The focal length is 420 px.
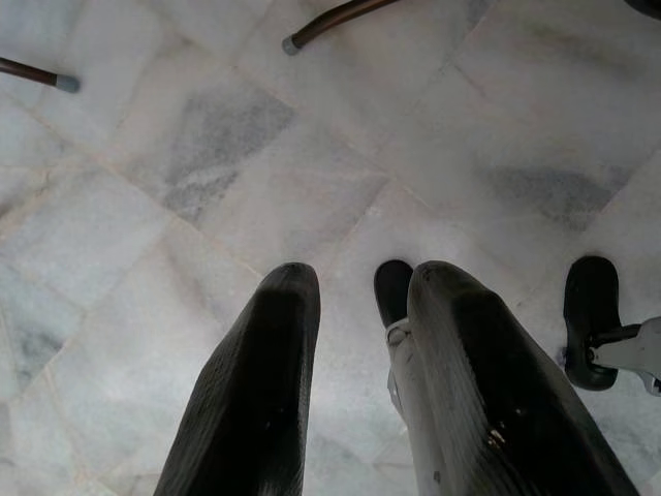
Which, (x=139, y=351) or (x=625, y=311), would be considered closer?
(x=625, y=311)

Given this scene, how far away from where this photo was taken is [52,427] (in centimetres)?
73.9

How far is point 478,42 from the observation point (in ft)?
2.145

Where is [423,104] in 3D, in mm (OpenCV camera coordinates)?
(144, -226, 661)

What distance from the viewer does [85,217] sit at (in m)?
0.723

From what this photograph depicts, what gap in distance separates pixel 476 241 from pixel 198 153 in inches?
18.71

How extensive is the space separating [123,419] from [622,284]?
33.36 inches

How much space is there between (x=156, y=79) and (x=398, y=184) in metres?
0.445

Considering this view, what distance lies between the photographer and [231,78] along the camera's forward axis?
0.691m

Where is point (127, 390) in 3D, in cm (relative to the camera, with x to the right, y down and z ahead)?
(-35.6, 24.6, 72.1)

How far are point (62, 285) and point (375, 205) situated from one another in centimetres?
56.2

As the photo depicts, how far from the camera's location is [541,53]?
64.6cm

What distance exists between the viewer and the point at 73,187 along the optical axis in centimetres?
72.4

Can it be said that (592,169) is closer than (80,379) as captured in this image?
Yes

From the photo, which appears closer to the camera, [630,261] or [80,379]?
[630,261]

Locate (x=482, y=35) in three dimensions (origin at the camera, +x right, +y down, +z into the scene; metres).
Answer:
(0.235, -0.334, 0.653)

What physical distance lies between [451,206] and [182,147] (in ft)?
1.490

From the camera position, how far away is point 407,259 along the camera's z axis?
667 mm

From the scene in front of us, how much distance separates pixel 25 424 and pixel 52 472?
0.099 m

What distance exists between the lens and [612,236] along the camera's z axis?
25.10 inches

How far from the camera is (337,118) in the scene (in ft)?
2.213
